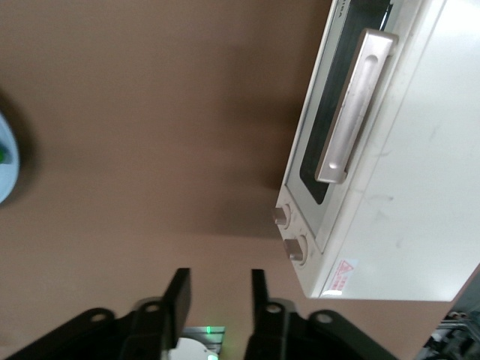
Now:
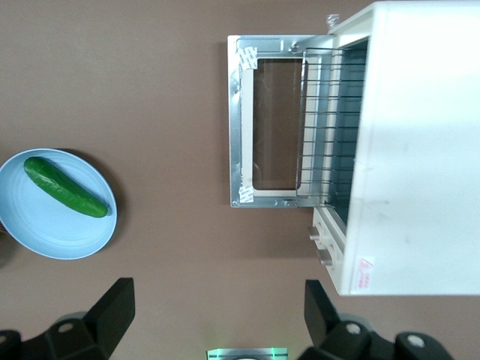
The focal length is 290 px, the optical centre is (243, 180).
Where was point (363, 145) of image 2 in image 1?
[385, 121]
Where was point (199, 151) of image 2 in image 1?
[148, 94]
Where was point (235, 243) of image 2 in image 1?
[181, 215]
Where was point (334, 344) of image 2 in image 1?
on the gripper
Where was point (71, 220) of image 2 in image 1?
out of view
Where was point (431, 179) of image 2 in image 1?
[447, 177]
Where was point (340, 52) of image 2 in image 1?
out of view
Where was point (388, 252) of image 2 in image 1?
[374, 255]
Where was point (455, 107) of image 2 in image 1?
out of view
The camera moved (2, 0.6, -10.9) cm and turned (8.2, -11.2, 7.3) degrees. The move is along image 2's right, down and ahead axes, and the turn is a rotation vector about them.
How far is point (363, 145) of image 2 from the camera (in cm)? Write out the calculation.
Match in image 1: (385, 121)
Lens distortion: small
Without the rotation = (385, 121) rotated by (-8.2, 11.2, -7.3) degrees = (452, 136)
Parallax in x = 452 - 363 = 89 px
Pixels from centre = 452 - 243 = 209 px
Depth = (focal length * move right - pixels from centre * move ahead) / parallax = (290 * 2 - 209 * (-10.9)) / 89 = (580 - (-2278.1)) / 89 = 2858.1 / 89 = 32.1 cm
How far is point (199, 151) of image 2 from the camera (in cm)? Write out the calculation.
Match in image 1: (148, 94)
Lens distortion: small
Without the rotation = (148, 94) rotated by (-8.2, 11.2, -7.3) degrees = (203, 149)
Parallax in x = 203 - 199 = 4 px, too small to triangulate
Depth by eye: about 53.4 cm
